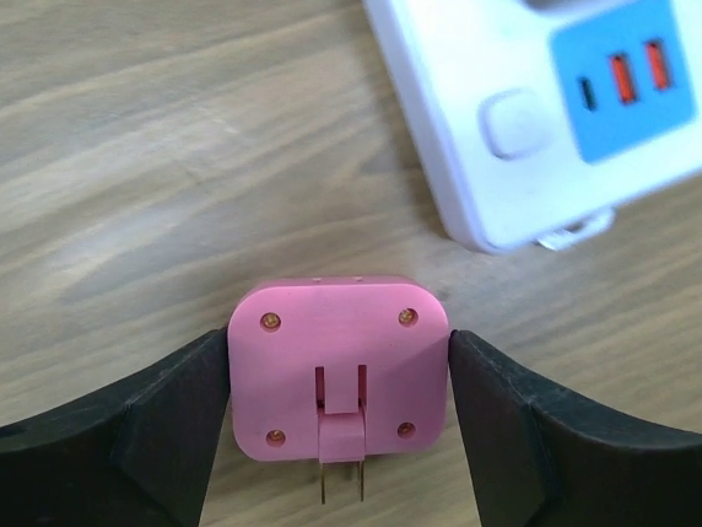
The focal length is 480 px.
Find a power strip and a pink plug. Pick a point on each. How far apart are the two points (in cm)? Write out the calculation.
Power strip: at (560, 102), depth ≈ 11.9 cm
Pink plug: at (339, 359), depth ≈ 13.8 cm
Offset in the image plane ≈ 8.7 cm
Depth offset = 13.8 − 11.9 = 1.9 cm
Total distance = √(offset in the image plane² + depth offset²) = √(8.7² + 1.9²) = 8.9 cm
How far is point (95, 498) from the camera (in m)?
0.07
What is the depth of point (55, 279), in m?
0.14
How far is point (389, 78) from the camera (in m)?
0.14
